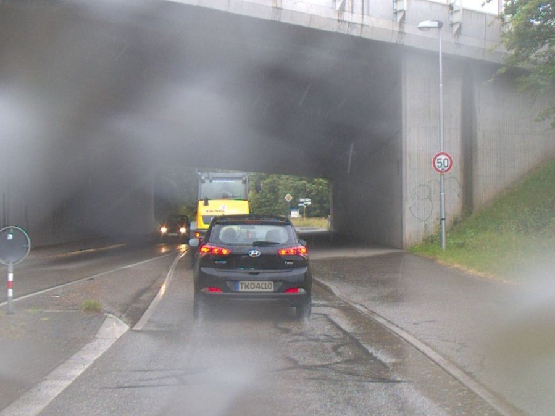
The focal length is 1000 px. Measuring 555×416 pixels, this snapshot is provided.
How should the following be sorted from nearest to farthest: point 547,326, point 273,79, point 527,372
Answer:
point 527,372
point 547,326
point 273,79

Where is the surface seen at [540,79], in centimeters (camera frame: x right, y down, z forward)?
(809, -378, 3068)

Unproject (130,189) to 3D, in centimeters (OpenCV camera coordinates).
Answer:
(-952, -116, 6470)

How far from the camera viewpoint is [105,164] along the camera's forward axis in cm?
5504

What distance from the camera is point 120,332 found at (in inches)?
489

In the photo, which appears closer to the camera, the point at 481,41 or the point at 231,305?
the point at 231,305

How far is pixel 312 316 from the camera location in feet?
45.2

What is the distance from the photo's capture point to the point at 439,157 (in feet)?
93.1

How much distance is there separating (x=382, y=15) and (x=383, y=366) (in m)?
24.1

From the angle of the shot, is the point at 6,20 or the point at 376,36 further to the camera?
the point at 376,36

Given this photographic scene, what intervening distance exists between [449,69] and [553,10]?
209 inches

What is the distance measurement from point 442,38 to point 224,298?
73.7ft

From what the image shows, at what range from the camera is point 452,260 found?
24.9 metres

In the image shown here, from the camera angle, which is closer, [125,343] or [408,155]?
[125,343]

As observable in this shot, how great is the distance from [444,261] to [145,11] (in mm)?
11537

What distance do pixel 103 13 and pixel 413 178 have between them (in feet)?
39.0

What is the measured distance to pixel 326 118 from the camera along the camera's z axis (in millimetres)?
51293

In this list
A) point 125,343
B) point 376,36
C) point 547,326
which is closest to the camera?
point 125,343

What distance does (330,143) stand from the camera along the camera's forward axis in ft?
208

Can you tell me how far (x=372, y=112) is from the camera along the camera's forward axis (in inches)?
1880

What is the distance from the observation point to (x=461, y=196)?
3556 cm

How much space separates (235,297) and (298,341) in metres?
1.04

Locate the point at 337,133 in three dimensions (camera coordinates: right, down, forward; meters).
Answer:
(3.71, -4.38, 61.57)
